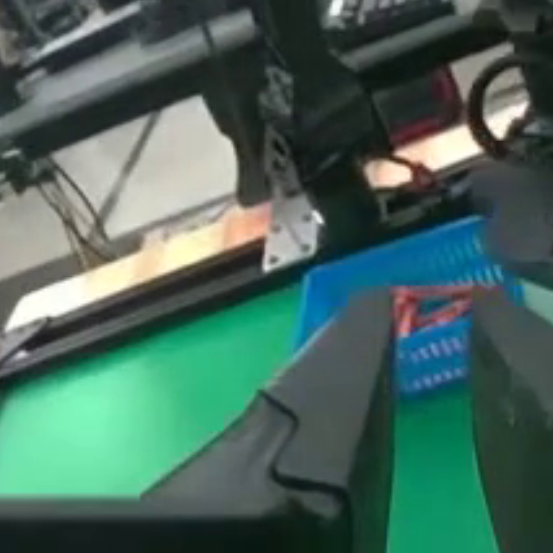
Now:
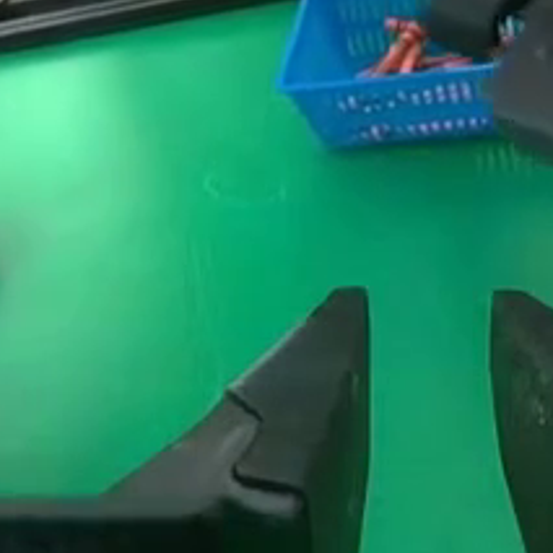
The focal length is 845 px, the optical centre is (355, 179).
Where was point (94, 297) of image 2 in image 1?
out of view
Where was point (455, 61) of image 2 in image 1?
[446, 315]
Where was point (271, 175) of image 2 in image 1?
hidden
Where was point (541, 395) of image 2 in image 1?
on the gripper
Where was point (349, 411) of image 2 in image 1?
on the gripper
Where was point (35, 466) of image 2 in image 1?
out of view
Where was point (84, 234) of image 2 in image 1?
hidden
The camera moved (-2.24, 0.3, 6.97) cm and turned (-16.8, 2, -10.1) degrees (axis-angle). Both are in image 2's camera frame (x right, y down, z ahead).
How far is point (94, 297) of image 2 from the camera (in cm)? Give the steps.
Same point in image 1: out of view, so can't triangulate
Depth ≈ 46.1 cm
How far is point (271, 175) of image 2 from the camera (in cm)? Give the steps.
Same point in image 1: hidden, so can't triangulate
Depth ≈ 50.3 cm
